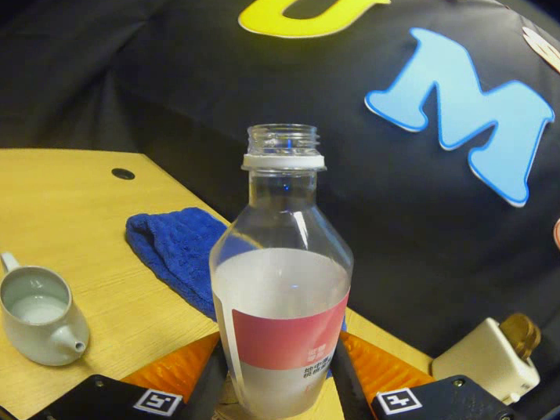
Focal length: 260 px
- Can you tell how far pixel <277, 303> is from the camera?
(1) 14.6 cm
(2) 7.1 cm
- (2) 7.1 cm
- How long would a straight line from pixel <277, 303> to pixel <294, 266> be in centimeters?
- 1.4 cm
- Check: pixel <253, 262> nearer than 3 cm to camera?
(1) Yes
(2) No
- (2) No
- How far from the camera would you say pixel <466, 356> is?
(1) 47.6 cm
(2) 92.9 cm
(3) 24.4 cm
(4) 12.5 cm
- (3) 24.4 cm
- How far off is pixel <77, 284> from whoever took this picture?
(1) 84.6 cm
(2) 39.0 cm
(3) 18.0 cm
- (3) 18.0 cm
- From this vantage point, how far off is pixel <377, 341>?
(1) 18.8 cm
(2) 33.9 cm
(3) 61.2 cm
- (2) 33.9 cm
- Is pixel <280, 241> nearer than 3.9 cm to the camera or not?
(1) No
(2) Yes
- (1) No
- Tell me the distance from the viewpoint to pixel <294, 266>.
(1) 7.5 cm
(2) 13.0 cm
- (1) 7.5 cm
